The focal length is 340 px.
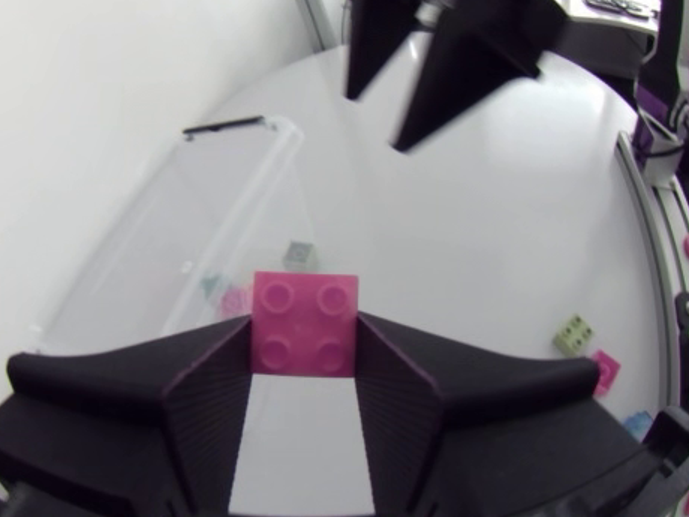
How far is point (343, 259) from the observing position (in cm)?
39.7

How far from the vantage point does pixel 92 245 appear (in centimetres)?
53.5

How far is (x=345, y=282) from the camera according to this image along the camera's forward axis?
0.102 metres

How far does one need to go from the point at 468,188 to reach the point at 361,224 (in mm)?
148

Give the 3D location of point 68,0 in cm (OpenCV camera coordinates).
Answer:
(-51.3, -48.8, 33.6)

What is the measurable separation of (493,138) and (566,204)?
0.162m

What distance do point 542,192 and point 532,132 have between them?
0.441ft

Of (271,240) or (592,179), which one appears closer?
(271,240)

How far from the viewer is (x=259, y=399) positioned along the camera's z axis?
316mm

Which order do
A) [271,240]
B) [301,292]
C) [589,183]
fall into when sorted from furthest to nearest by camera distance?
[589,183] > [271,240] > [301,292]

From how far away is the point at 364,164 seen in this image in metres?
0.493

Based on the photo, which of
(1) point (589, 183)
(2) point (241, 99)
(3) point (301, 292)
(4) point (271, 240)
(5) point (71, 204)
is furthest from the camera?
(2) point (241, 99)

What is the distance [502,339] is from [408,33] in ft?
0.901

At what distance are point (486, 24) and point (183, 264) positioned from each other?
1.362 feet

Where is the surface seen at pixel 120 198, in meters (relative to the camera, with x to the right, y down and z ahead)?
(-0.462, -0.119, 0.586)

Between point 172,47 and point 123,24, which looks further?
point 172,47

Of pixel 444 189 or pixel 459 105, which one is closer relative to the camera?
pixel 459 105

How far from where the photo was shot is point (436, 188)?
1.412 feet

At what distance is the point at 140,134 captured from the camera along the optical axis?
60.2 cm

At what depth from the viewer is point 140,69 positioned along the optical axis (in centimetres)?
55.8

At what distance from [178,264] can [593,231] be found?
1.734 feet

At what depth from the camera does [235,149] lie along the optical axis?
0.321 m

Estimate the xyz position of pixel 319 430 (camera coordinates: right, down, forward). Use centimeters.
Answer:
(-1.9, 16.1, 28.7)
